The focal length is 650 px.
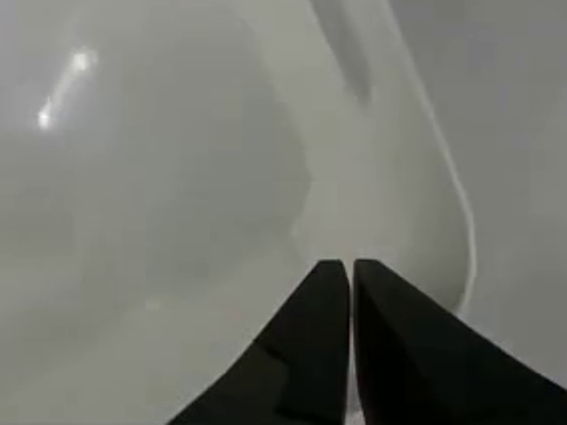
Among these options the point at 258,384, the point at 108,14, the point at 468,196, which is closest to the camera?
the point at 258,384

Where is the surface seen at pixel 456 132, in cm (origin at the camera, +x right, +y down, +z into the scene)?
(5.0, -2.3, 18.7)

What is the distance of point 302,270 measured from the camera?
0.607 ft

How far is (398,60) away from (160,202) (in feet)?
0.251

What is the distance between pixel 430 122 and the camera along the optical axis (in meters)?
0.185

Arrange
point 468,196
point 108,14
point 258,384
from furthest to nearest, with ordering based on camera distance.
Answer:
point 468,196 → point 108,14 → point 258,384

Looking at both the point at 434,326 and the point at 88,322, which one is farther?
the point at 88,322

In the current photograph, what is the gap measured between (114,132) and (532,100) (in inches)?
4.72

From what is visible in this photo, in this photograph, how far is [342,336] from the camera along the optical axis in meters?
0.078

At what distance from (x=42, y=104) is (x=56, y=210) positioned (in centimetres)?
2.7

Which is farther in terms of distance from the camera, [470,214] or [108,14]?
[470,214]

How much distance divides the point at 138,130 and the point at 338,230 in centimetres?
6.1

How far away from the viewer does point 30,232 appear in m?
0.169

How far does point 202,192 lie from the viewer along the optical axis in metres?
0.177

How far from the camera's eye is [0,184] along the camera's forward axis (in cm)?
16.4

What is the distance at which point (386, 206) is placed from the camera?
0.612 feet

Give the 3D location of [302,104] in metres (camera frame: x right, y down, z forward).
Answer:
(0.005, -0.030, 0.178)

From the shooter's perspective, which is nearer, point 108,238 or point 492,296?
point 108,238

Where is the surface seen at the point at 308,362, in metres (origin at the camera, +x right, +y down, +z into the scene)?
(0.003, 0.016, 0.070)

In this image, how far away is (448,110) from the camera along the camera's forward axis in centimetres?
18.6

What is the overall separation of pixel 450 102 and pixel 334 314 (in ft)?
0.388

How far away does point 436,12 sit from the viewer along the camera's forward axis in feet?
0.593

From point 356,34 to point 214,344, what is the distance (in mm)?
94
